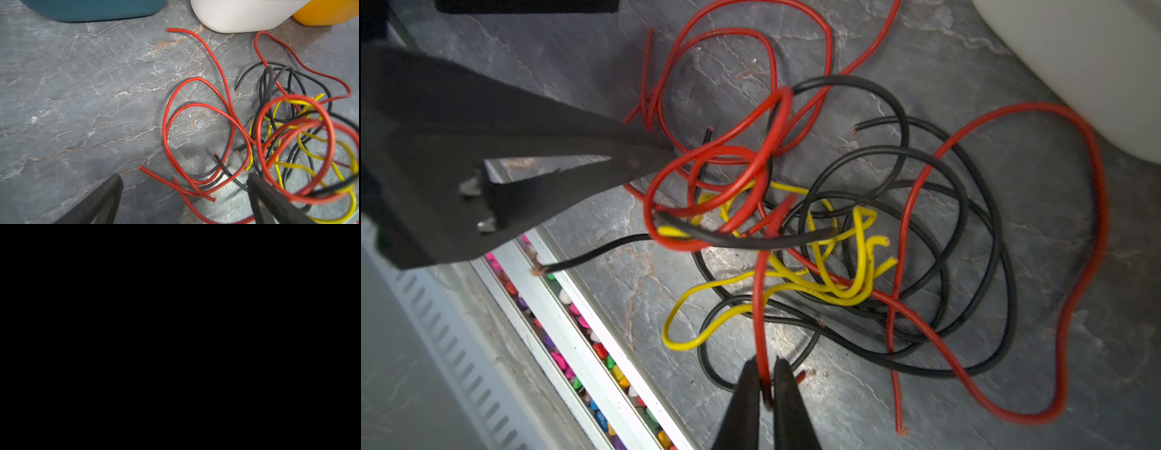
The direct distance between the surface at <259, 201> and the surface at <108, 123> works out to 130 mm.
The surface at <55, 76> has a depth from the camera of 112 mm.
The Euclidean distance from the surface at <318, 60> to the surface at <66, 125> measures 342 mm.
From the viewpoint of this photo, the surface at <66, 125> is 108 mm away.
